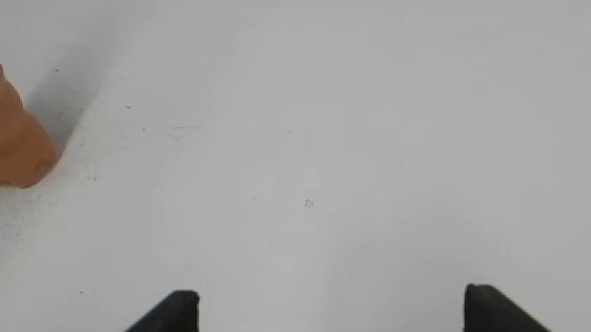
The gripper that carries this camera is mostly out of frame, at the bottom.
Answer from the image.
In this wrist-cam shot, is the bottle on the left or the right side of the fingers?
left

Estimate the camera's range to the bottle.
~40.3 centimeters

